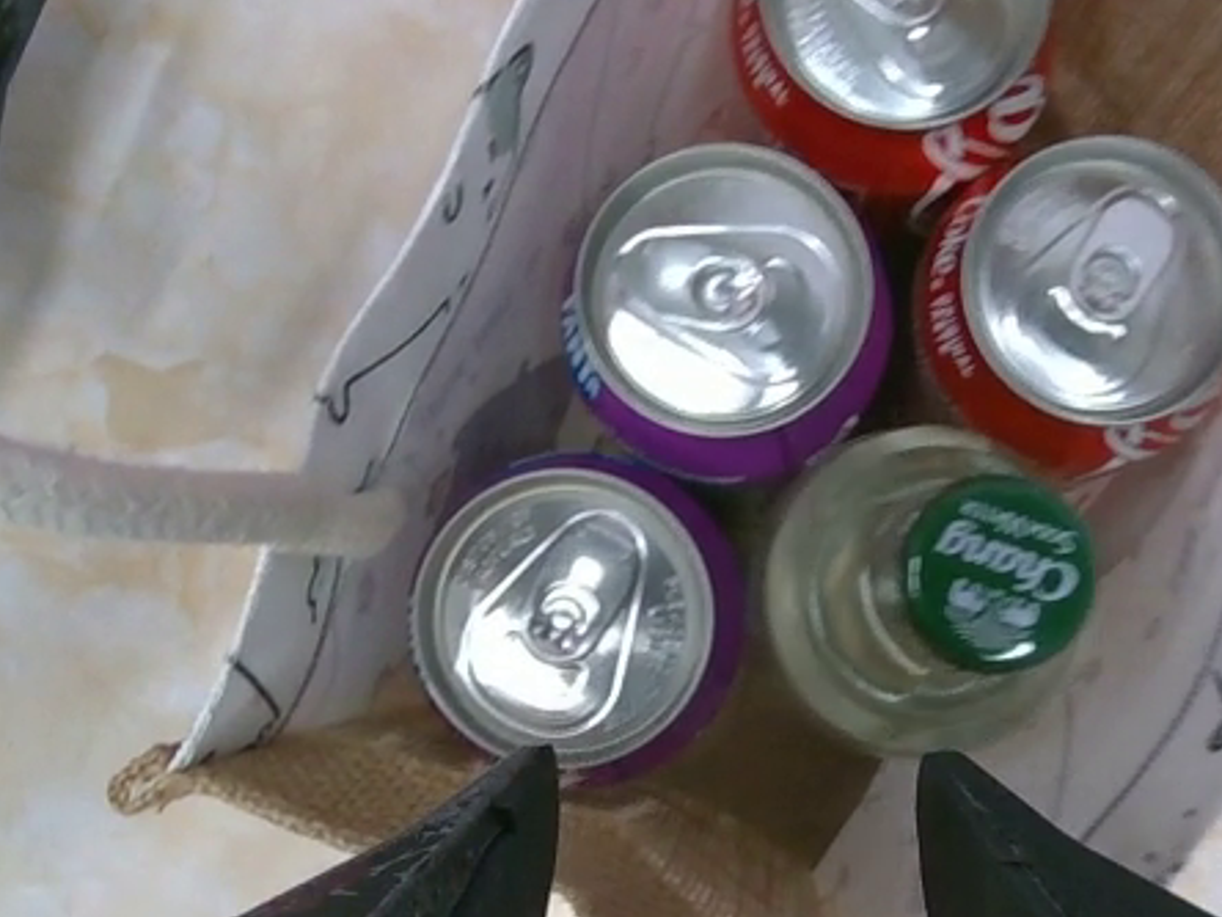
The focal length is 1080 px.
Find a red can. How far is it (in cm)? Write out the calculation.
Position in the image: (890, 64)
Edge pixels: (744, 85), (1047, 85)
Span in pixels = 1047 - 744 = 303 px
Actual span ≈ 5.7 cm
Depth = focal length · actual span / span in pixels = 1080 · 5.7 / 303 = 20.3 cm
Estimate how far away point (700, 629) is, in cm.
19.6
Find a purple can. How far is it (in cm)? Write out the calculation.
Position in the image: (725, 312)
Edge pixels: (610, 198), (845, 434)
Span in pixels = √((845 - 610)² + (434 - 198)²) = 333 px
Actual span ≈ 6.2 cm
Depth = focal length · actual span / span in pixels = 1080 · 6.2 / 333 = 20.1 cm
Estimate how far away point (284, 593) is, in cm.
15.8
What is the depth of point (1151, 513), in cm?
21.6
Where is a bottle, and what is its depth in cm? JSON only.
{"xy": [926, 568], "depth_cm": 14.4}
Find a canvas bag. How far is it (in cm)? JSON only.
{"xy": [449, 389], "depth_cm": 18.2}
